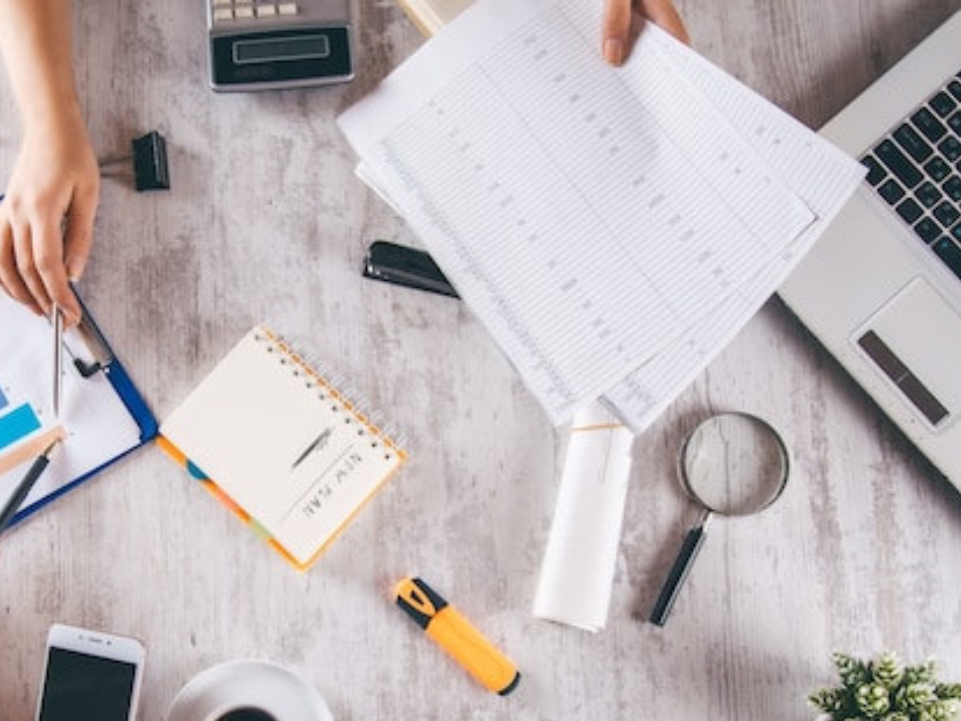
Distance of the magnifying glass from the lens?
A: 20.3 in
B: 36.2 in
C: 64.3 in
B
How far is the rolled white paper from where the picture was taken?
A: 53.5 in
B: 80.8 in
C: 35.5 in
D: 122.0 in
C
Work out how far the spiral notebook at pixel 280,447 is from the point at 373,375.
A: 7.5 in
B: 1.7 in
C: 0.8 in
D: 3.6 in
D
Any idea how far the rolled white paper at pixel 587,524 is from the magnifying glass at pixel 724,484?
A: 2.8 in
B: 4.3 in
B
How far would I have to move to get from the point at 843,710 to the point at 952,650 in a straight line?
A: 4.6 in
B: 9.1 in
A
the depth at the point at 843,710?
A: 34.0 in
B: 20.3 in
A
